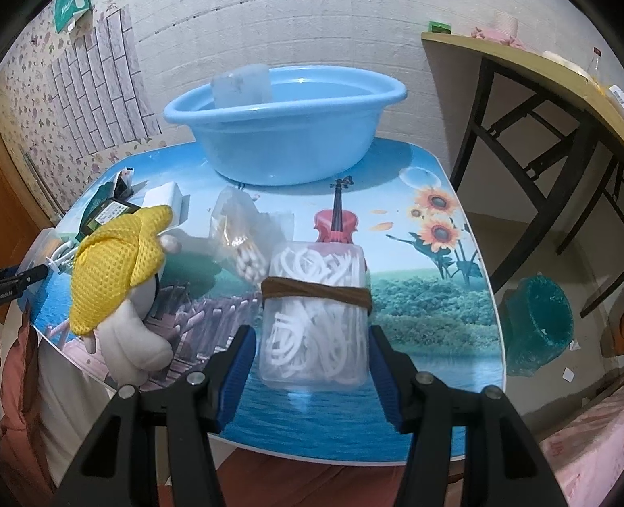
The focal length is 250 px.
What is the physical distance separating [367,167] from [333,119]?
105mm

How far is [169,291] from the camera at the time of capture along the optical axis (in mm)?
161

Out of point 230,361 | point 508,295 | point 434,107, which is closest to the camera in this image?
point 230,361

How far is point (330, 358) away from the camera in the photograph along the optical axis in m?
0.10

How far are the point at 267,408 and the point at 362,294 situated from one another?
3.13 inches

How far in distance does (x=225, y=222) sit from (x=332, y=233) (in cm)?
8.2

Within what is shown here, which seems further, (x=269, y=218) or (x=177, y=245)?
(x=269, y=218)

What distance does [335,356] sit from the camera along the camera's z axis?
104 millimetres

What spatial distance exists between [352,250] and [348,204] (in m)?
0.08

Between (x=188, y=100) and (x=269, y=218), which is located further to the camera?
(x=188, y=100)

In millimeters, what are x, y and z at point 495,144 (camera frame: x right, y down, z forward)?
(441, -271, 433)

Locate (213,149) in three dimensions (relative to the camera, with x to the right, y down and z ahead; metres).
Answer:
(-0.090, -0.096, 0.200)

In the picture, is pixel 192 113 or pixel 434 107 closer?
pixel 192 113

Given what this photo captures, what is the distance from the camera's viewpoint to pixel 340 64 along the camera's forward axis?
552 mm

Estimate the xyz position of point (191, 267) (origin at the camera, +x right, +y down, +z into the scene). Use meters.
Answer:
(-0.093, 0.010, 0.174)

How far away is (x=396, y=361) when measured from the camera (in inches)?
3.37

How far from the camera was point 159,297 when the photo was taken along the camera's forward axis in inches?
6.18

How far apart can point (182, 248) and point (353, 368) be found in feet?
0.54

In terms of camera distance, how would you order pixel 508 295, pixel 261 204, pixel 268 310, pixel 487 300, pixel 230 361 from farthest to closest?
pixel 508 295 > pixel 261 204 > pixel 487 300 > pixel 268 310 > pixel 230 361

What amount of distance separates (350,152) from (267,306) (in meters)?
0.16

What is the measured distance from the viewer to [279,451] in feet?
0.31

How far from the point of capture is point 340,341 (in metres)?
0.11

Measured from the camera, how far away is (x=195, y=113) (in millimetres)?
145
